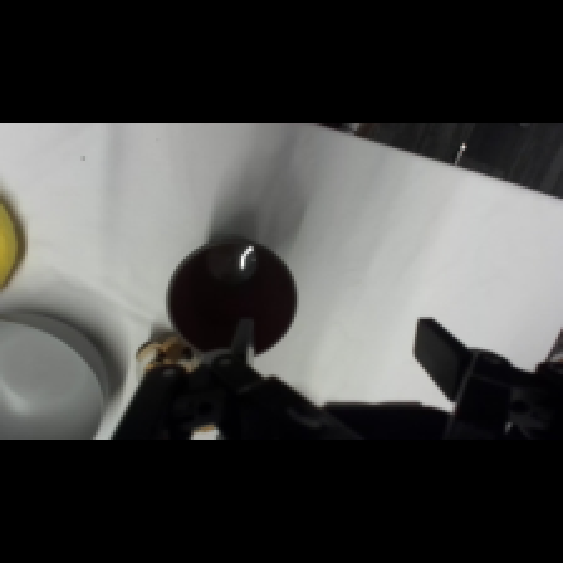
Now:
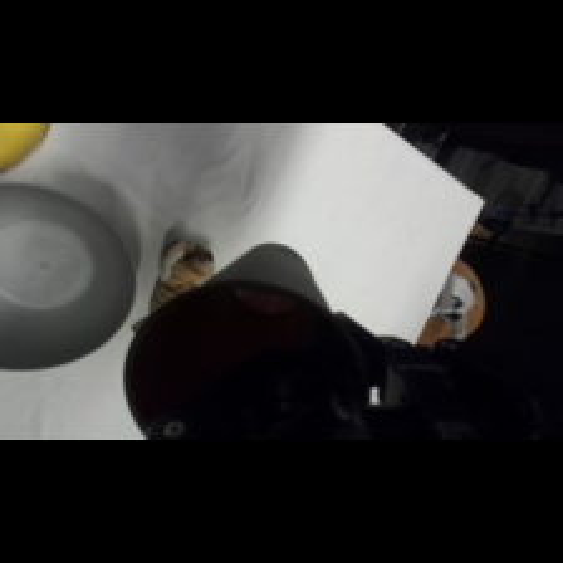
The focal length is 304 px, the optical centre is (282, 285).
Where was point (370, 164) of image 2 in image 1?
[400, 206]
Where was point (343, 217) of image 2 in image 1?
[367, 277]
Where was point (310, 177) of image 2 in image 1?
[312, 239]
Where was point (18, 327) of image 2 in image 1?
[28, 426]
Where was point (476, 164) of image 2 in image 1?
out of view
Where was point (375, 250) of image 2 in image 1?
[424, 309]
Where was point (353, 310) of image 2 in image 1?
[400, 383]
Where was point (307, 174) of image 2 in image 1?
[308, 237]
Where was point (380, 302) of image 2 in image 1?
hidden
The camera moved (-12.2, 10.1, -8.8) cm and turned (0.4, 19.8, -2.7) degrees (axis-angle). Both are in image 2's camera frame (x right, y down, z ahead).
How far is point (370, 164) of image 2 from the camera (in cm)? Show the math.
Same point in image 1: (400, 206)
Lens distortion: small
With the camera's turn undone = (400, 206) rotated by (-0.4, -19.8, 2.7) degrees = (293, 217)
Shift in x = 293 - 370 = -77 px
Pixels from centre = 293 - 282 = 11 px
Depth = (focal length * move right - pixels from centre * move ahead) / shift = (304 * (-12.2) - 11 * (-8.8)) / (-77) = (-3708.8 - (-96.8)) / (-77) = -3612 / (-77) = 46.9 cm
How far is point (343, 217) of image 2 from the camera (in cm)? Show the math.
Same point in image 1: (367, 277)
Lens distortion: small
With the camera's turn undone = (367, 277) rotated by (-0.4, -19.8, 2.7) degrees = (260, 281)
Shift in x = 260 - 343 = -83 px
Pixels from centre = 260 - 282 = -22 px
Depth = (focal length * move right - pixels from centre * move ahead) / shift = (304 * (-12.2) - (-22) * (-8.8)) / (-83) = (-3708.8 - 193.6) / (-83) = -3902.4 / (-83) = 47.0 cm
